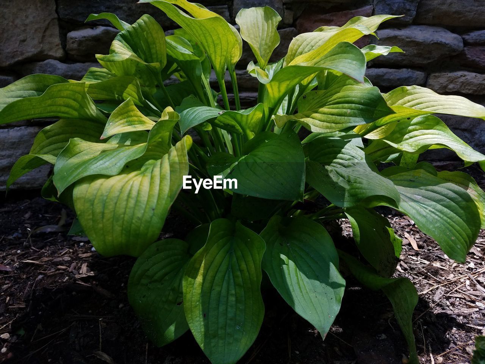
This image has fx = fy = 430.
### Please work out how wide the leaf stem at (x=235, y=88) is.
0.010m

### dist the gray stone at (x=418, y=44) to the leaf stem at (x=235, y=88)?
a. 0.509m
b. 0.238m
a.

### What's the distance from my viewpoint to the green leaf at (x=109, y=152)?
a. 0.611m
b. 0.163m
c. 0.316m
a.

